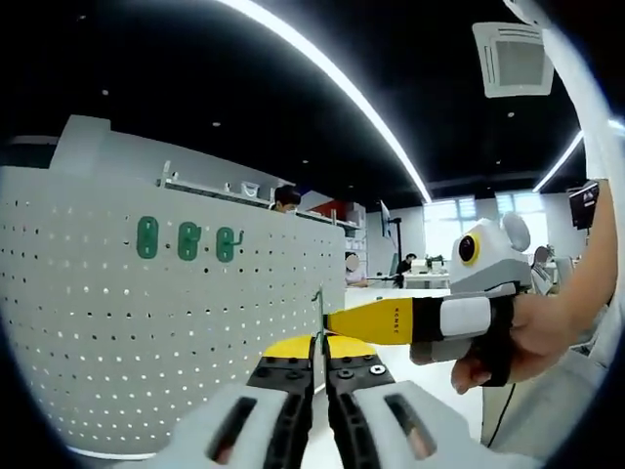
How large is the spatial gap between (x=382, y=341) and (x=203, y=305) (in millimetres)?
209

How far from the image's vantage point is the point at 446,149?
283.1cm

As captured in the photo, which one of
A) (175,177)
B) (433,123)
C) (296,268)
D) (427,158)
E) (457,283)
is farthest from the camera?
(427,158)

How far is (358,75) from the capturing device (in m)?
1.661

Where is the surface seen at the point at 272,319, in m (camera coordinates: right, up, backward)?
(-0.066, -0.126, -0.298)

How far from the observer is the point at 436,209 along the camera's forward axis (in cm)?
507.2

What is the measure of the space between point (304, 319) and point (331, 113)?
2585mm

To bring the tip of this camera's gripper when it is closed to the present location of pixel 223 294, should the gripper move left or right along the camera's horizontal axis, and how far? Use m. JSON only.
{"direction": "left", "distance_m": 0.115}

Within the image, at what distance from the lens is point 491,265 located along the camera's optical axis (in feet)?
0.372

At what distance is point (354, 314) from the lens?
0.109 m

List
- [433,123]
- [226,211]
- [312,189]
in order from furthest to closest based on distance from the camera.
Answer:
[312,189], [433,123], [226,211]

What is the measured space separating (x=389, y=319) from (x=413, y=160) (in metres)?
3.986

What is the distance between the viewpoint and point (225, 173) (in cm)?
279.9

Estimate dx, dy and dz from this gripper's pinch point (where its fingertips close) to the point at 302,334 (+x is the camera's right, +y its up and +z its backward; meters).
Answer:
(-0.021, -0.123, -0.221)

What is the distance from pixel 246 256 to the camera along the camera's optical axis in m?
0.271

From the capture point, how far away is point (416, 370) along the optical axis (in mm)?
405

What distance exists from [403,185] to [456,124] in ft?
6.996

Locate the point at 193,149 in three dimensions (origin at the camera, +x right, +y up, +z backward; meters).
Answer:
(-1.759, 1.294, -2.413)

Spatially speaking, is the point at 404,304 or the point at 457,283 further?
the point at 457,283

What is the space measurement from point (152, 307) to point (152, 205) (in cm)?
11.1

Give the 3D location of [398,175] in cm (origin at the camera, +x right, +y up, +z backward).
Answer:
(171.3, 129.4, -386.2)

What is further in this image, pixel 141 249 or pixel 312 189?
pixel 312 189

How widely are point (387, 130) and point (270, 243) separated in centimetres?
257.9

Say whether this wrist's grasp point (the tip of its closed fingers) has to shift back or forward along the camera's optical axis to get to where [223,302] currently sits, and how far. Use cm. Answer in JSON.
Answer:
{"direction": "forward", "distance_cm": 11.2}

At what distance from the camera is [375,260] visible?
17.148 feet

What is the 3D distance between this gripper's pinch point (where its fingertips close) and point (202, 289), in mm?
162

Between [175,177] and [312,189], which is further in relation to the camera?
[312,189]
